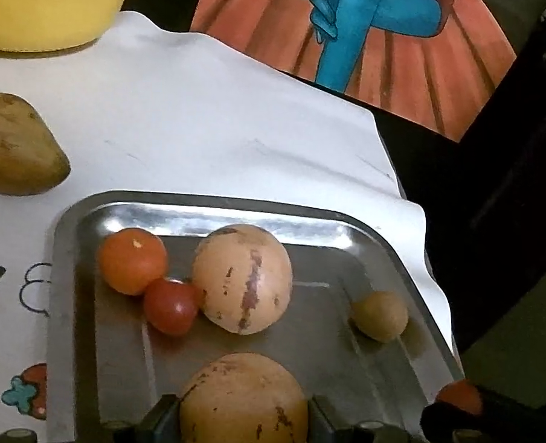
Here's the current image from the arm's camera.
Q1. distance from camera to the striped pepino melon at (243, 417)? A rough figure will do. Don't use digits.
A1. Five inches

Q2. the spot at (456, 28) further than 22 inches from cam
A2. Yes

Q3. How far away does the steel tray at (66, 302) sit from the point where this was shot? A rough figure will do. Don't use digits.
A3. Seven inches

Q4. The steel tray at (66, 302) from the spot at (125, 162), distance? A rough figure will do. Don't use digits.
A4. Five inches

